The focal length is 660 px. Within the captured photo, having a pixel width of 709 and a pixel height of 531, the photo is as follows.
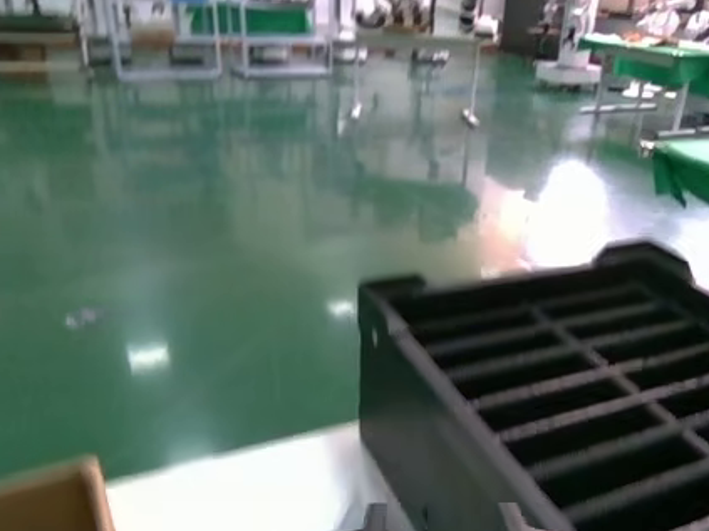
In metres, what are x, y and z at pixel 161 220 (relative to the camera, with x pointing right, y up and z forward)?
(-0.884, 0.207, 3.162)

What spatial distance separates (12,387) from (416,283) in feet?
5.762

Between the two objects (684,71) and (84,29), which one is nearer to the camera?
(684,71)

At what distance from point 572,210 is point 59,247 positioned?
2.475 metres

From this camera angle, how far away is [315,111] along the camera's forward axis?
531.6cm

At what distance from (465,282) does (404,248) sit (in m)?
2.344

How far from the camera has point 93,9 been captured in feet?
20.402

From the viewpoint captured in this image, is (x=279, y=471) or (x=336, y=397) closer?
(x=279, y=471)

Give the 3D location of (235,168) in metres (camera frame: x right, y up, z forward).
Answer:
(-0.673, 0.556, 3.891)

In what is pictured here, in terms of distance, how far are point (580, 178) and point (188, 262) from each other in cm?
246.4

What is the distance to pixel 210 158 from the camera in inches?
160.23

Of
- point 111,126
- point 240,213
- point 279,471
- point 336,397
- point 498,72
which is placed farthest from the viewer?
point 498,72

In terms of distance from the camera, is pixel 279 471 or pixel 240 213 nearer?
pixel 279 471

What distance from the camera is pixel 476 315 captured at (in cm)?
58.9

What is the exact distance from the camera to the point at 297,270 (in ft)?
8.902

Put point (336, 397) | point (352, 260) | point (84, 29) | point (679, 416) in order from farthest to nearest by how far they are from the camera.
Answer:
point (84, 29), point (352, 260), point (336, 397), point (679, 416)

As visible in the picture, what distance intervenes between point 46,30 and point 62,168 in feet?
8.711

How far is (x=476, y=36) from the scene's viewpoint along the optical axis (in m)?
4.547

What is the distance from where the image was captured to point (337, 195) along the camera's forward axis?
3572 millimetres

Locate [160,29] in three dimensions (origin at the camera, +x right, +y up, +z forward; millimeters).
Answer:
(-1812, 2223, 6456)

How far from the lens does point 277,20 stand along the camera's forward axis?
635.9cm

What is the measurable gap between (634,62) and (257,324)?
15.028ft

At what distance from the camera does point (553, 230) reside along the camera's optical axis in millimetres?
3194
